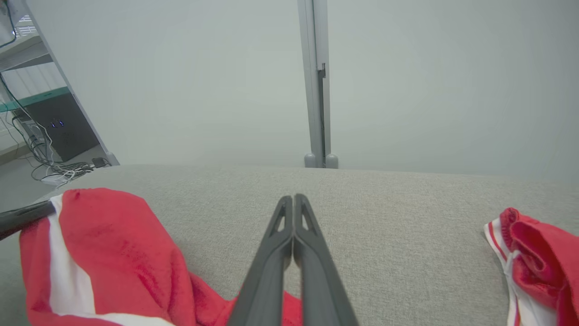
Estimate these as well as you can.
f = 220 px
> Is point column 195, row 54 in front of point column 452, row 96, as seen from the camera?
no
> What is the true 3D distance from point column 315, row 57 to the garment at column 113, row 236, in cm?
about 60.2 cm
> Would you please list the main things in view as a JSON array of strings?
["grey gripper fingers", "red and white cloth on the left", "red and white cloth on the right", "grey surface", "pale panels", "metal frame post", "cables", "dark box-like object"]
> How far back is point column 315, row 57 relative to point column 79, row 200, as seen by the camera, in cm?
about 39.5 cm
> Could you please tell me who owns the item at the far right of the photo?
I'm sorry, but I can't tell from the photo who owns it.
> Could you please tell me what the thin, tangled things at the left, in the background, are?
They are cables.
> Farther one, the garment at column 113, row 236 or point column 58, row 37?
point column 58, row 37
